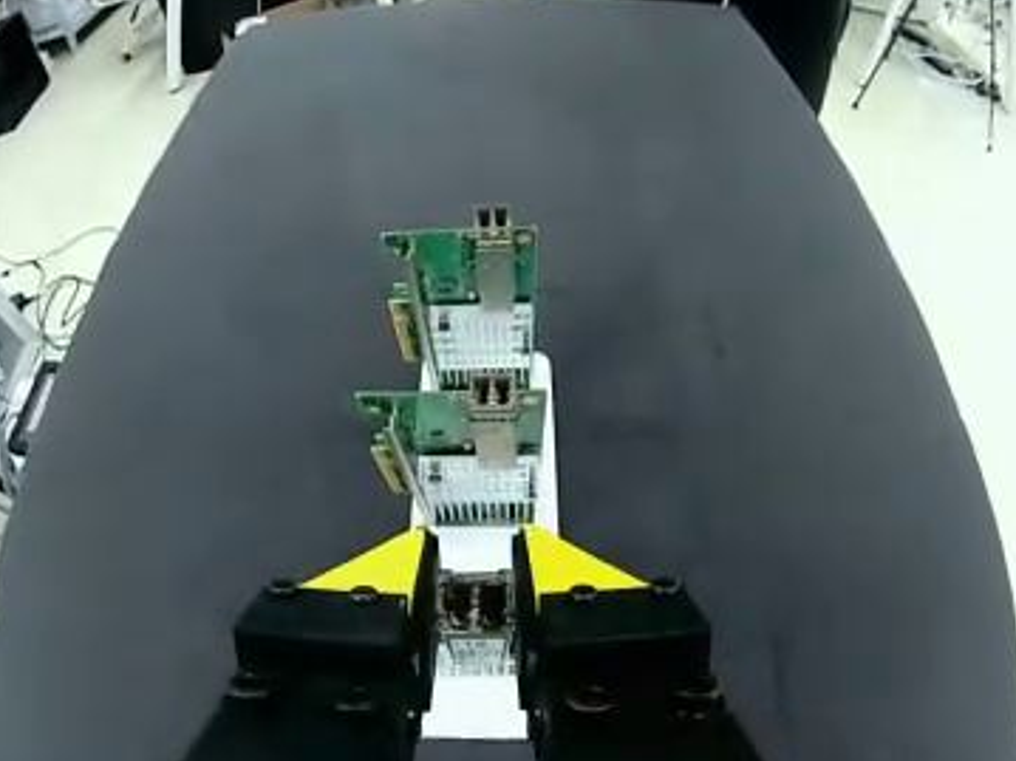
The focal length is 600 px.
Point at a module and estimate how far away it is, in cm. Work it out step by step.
Position in the image: (462, 306)
Endpoints: (392, 306), (536, 292)
Size in pixels = sqrt((536 - 392)**2 + (306 - 292)**2) = 145 px
Physical size ~ 6.6 cm
Depth = focal length * physical size / size in pixels = 600 * 6.6 / 145 = 27.3 cm
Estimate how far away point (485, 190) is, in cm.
47.1
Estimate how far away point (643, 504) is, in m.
0.313
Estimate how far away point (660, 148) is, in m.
0.493
